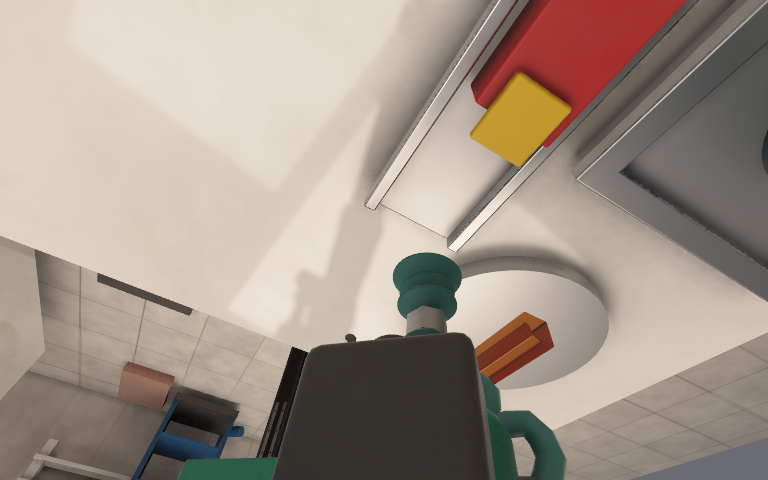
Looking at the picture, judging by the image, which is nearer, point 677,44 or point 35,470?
point 677,44

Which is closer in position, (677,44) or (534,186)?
(677,44)

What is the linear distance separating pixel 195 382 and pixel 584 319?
2530mm

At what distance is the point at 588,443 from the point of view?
7.783 ft

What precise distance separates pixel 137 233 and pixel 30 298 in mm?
1708

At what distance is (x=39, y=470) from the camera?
2079mm

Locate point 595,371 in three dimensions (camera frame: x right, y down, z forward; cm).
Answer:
(23.8, 14.8, 41.5)

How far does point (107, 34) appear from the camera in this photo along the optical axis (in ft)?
0.762

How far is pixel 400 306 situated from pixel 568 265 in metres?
0.250

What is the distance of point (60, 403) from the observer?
2365 millimetres

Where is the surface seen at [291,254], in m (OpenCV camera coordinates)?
(-0.085, 0.013, 0.340)

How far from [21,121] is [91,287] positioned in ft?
6.317

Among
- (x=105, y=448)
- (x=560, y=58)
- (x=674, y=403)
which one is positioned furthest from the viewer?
(x=105, y=448)

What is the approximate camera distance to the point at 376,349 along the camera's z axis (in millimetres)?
66

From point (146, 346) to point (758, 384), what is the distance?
3.215m

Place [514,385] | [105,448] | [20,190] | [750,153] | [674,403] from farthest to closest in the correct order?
[105,448] > [674,403] > [514,385] > [20,190] > [750,153]

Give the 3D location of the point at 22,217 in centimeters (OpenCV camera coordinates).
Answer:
(-33.3, -2.1, 33.9)

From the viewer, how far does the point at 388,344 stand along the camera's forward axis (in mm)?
66

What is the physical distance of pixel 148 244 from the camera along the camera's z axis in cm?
34.7

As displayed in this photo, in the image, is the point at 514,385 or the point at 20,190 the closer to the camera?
the point at 20,190

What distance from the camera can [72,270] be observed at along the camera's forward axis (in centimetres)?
171.9

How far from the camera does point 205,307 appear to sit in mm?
401

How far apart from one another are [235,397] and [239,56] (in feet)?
8.480
